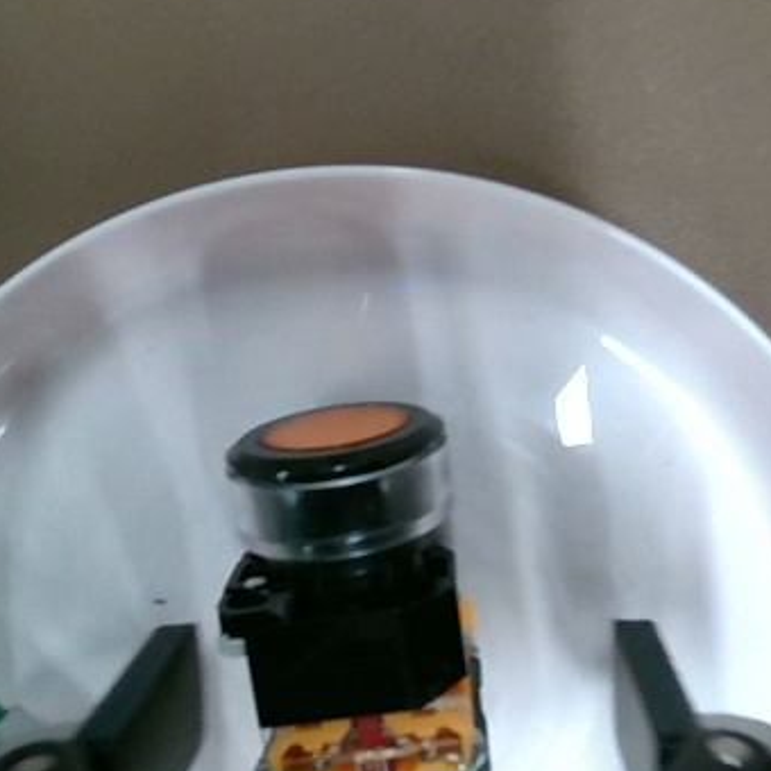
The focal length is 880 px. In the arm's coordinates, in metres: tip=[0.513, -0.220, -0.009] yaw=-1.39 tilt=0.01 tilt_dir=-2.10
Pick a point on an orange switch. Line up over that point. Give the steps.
Orange switch: at (345, 627)
Spot straight below the gripper: (405, 651)
Offset right in the picture ~ -0.007 m
Offset up in the picture ~ 0.022 m
Picture right, in the arm's axes = (cos(yaw), sin(yaw)) = (cos(-1.39), sin(-1.39)) = (0.180, -0.984)
Picture up, in the arm's axes = (-sin(yaw), cos(yaw)) = (0.984, 0.180)
Move = offset right * picture right + offset up * picture up = -0.007 * (0.180, -0.984) + 0.022 * (0.984, 0.180) = (0.020, 0.011) m
Goal = tip + move = (0.513, -0.220) + (0.020, 0.011) = (0.533, -0.209) m
Distance to move = sqrt(0.020**2 + 0.011**2) = 0.023 m
Already lined up (within 0.02 m)? 0.023 >= 0.02, so no
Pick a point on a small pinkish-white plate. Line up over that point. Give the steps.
Small pinkish-white plate: at (708, 443)
Spot straight below the gripper: (405, 651)
Offset right in the picture ~ 0.053 m
Offset up in the picture ~ 0.041 m
Picture right, in the arm's axes = (cos(yaw), sin(yaw)) = (cos(-1.39), sin(-1.39)) = (0.180, -0.984)
Picture up, in the arm's axes = (-sin(yaw), cos(yaw)) = (0.984, 0.180)
Move = offset right * picture right + offset up * picture up = 0.053 * (0.180, -0.984) + 0.041 * (0.984, 0.180) = (0.050, -0.045) m
Goal = tip + move = (0.513, -0.220) + (0.050, -0.045) = (0.563, -0.265) m
Distance to move = sqrt(0.050**2 + (-0.045)**2) = 0.067 m
Already lined up (within 0.02 m)? 0.067 >= 0.02, so no
